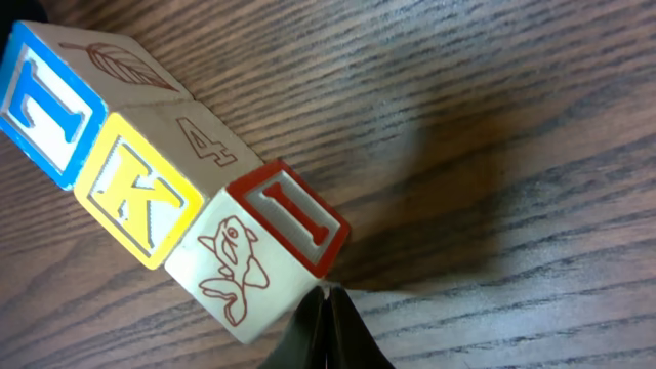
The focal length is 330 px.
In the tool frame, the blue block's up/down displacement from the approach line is 5.4 cm up.
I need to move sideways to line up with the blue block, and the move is 6.5 cm left.
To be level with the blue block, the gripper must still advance 0.7 cm.
